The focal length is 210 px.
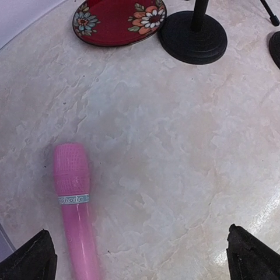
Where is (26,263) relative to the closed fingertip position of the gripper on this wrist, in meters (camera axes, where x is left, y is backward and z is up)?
(0.048, 0.028, 0.000)

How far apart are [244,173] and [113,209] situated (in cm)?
17.5

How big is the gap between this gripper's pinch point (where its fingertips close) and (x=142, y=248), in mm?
159

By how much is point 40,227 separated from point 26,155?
0.340ft

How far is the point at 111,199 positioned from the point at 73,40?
0.867 feet

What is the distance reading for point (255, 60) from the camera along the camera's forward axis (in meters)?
0.28

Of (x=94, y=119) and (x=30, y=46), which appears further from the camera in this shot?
(x=30, y=46)

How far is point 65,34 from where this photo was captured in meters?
0.32

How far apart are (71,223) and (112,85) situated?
19.1 centimetres

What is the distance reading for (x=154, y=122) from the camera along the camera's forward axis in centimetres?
26.8

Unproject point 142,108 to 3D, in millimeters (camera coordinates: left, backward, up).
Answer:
(-4, -273, 42)

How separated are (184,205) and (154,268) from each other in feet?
0.29

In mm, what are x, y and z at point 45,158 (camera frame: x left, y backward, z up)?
(132, -266, -25)

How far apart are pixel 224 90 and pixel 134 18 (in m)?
0.19

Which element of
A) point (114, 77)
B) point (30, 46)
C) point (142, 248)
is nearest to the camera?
point (142, 248)

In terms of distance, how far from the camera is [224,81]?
0.28 meters

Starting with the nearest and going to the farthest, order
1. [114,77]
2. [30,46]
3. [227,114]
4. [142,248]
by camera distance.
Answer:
[142,248]
[227,114]
[114,77]
[30,46]

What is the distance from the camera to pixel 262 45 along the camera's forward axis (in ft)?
0.95

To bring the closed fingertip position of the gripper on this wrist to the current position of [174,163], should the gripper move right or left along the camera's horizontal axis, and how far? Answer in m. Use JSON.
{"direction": "right", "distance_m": 0.042}

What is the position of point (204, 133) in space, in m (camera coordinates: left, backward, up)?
(-0.085, -0.260, 0.008)

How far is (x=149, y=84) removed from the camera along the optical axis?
28.1 cm

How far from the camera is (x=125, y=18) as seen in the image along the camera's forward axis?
1.009 ft

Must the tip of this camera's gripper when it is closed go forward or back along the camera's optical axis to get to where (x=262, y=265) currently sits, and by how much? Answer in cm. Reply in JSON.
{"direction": "back", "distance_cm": 3.4}

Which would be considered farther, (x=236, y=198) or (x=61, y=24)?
(x=61, y=24)

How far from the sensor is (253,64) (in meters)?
0.28

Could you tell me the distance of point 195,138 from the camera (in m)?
0.26

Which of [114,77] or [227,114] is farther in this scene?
[114,77]
